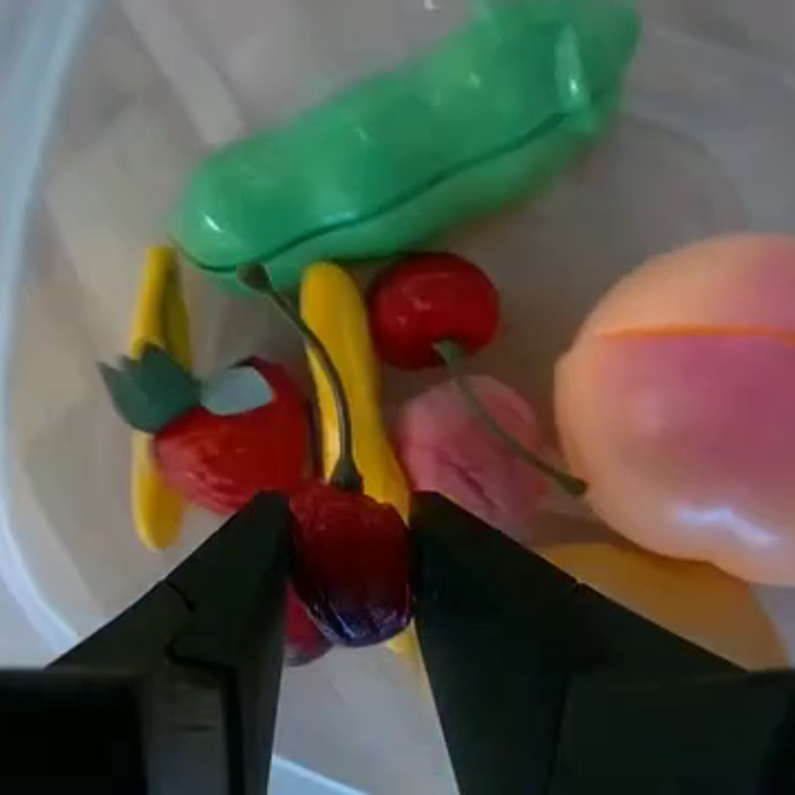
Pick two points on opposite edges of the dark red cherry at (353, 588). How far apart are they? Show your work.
Real span ≈ 2.1 cm
Edges: (348, 491), (357, 645)
Apparent span = √((357 − 348)² + (645 − 491)²) = 154 px
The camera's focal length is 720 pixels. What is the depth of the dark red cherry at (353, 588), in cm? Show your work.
Depth = focal length × real span ÷ apparent span = 720 × 2.1 ÷ 154 = 9.8 cm
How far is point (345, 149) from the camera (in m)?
0.12
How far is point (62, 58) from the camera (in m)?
0.17
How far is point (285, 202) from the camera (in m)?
0.12
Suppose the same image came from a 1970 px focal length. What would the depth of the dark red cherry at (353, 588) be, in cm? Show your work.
Depth = focal length × real span ÷ apparent span = 1970 × 2.1 ÷ 154 = 26.9 cm
